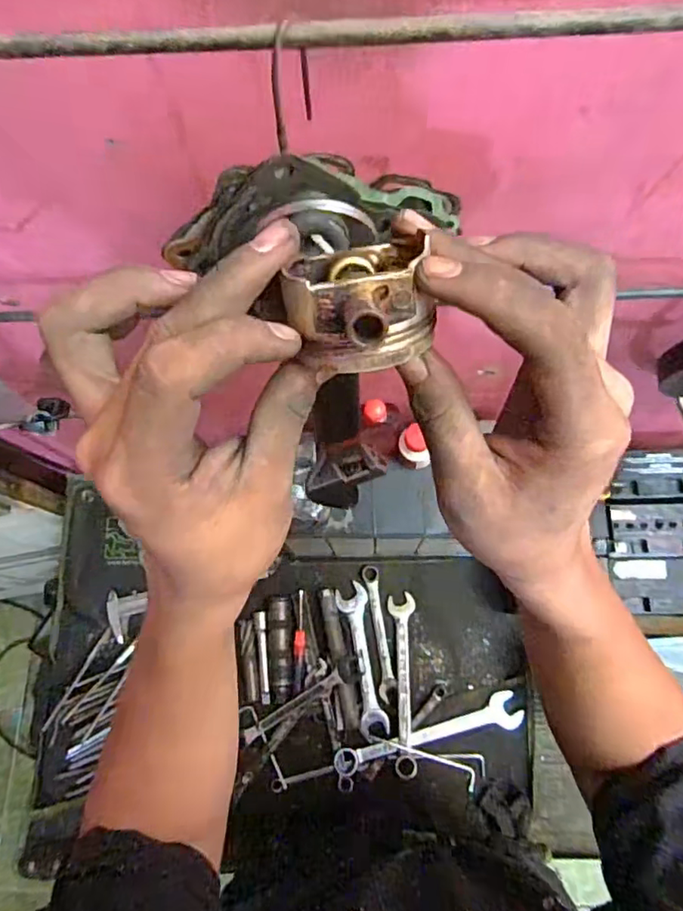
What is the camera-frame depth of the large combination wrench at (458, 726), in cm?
74.4
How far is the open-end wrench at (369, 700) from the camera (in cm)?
77.8
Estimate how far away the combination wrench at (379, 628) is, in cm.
78.8
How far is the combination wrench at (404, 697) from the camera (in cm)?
76.4
